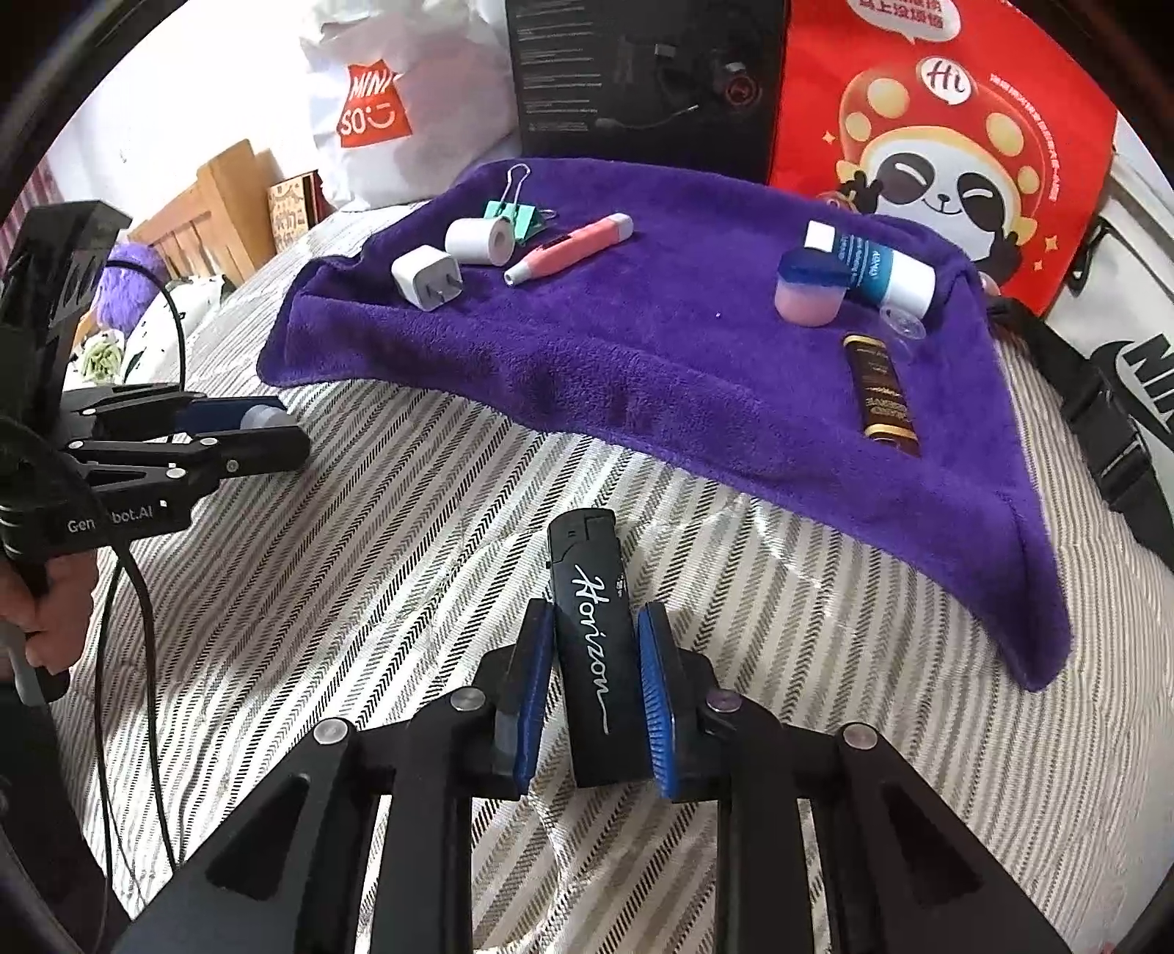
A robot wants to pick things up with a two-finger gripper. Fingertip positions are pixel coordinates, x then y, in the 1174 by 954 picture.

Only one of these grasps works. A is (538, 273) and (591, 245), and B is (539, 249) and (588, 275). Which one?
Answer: B

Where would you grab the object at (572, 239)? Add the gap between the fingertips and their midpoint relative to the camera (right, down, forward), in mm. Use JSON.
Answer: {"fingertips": [[547, 238], [612, 271]], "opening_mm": 60, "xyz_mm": [-11, -136, 223]}

